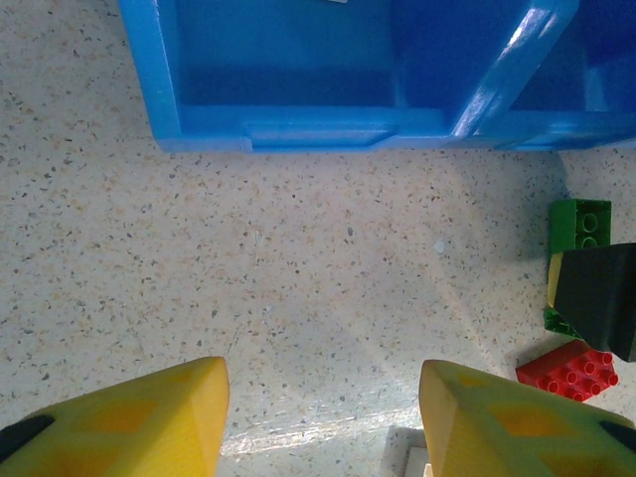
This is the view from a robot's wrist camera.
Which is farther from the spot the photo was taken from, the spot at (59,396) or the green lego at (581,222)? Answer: The green lego at (581,222) is more distant.
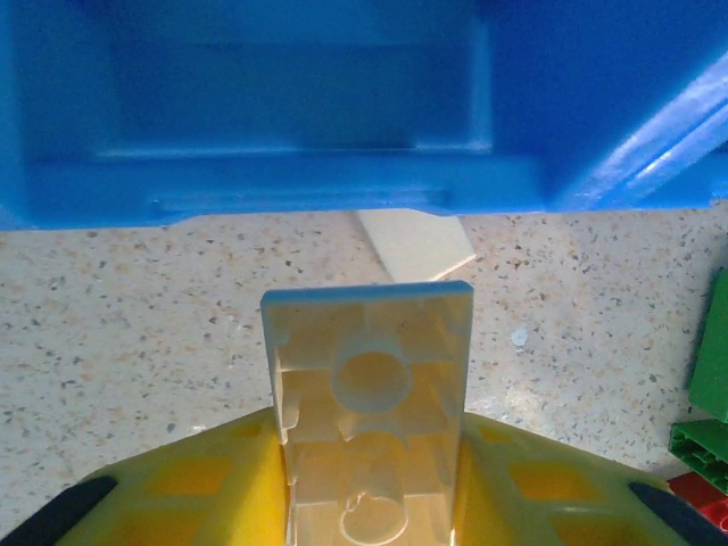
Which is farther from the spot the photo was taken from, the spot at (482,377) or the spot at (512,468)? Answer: The spot at (482,377) is more distant.
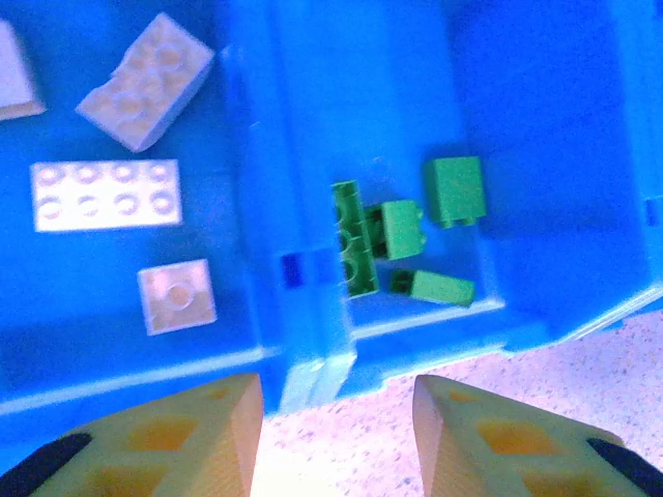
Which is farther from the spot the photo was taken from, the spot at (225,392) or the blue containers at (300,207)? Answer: The blue containers at (300,207) is more distant.
